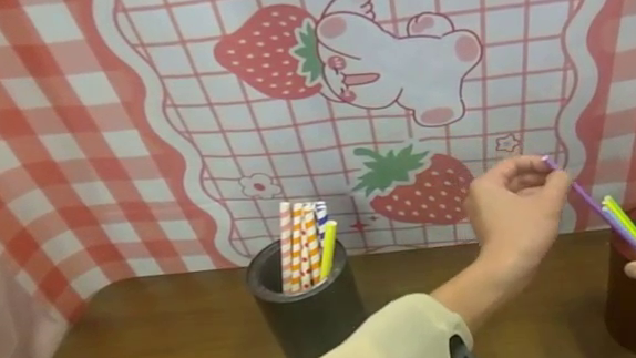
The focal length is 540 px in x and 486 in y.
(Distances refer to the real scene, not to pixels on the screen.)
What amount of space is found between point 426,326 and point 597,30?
344mm

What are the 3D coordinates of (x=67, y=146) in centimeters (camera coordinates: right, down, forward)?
(-27.1, -4.1, 63.8)

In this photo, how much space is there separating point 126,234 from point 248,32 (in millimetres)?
373

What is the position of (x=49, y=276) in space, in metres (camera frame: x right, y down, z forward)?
(-0.327, 0.133, 0.729)

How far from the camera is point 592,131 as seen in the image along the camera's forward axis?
0.55m

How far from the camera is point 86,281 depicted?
0.78 metres

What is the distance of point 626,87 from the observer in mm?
507

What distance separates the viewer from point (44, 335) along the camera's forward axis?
70.9 cm

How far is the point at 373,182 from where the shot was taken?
62.9 cm

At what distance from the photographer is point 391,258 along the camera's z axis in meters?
0.75

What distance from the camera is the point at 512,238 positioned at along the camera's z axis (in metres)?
0.38

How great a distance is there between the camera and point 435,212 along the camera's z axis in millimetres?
652

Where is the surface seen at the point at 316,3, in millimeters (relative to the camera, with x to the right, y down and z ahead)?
(0, -173, 477)

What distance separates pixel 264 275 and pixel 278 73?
0.749ft

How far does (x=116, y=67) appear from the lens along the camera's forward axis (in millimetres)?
555
